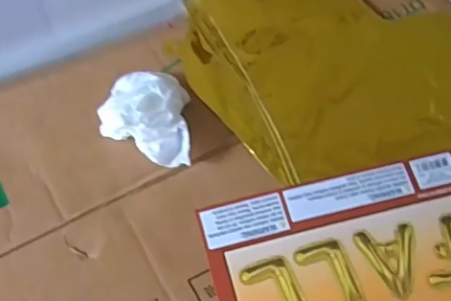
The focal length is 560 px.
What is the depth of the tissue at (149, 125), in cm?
39.4
